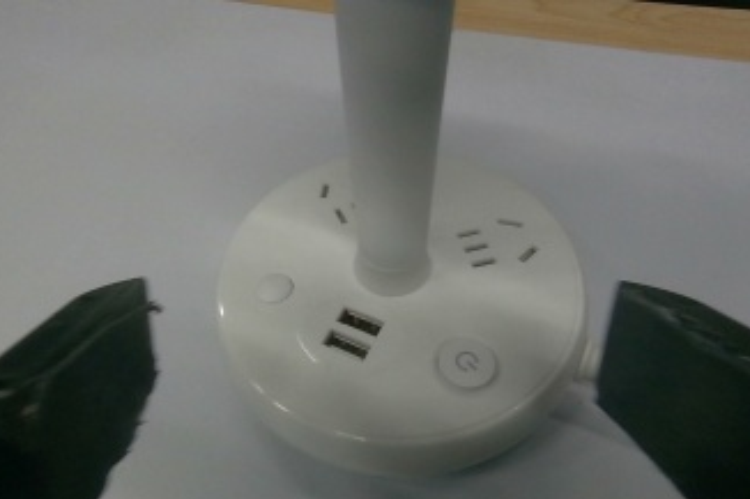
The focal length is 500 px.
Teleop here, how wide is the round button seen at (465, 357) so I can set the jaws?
Roughly 1.6 cm.
